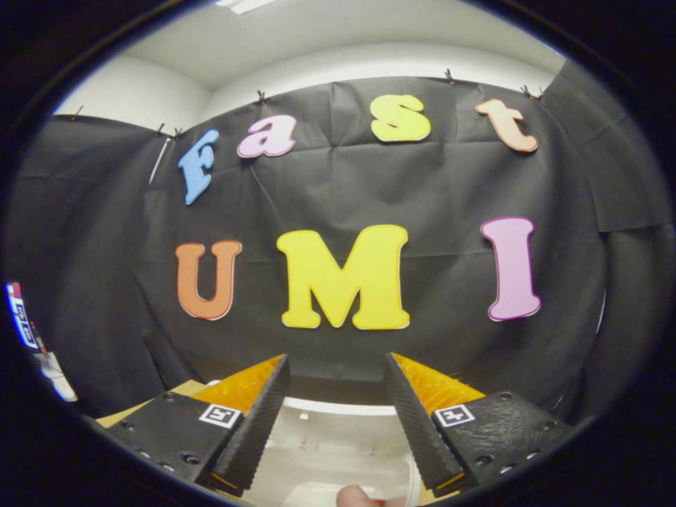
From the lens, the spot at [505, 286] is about 454 millimeters away.
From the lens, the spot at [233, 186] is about 698 millimeters away.
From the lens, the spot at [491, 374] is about 450 millimeters away.
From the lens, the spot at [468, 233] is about 513 millimeters away.
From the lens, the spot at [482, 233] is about 495 millimeters away.
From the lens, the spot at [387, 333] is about 546 millimeters away.
